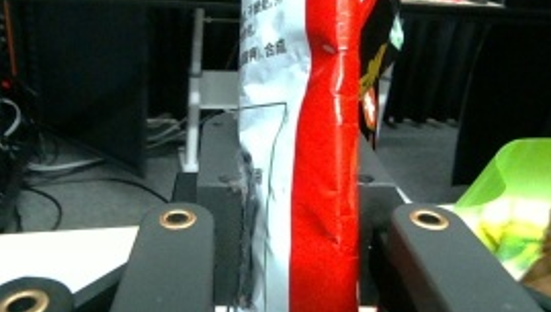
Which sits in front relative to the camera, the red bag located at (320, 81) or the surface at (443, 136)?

I'd say the red bag located at (320, 81).

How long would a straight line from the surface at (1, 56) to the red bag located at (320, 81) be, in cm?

Around 169.9 centimetres, point to point.

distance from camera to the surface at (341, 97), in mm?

73 millimetres from the camera.

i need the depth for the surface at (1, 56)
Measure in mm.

That's 1438 millimetres.

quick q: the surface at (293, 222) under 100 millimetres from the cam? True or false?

true

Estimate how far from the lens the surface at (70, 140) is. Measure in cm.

The camera is 154.1 centimetres from the surface at (70, 140).

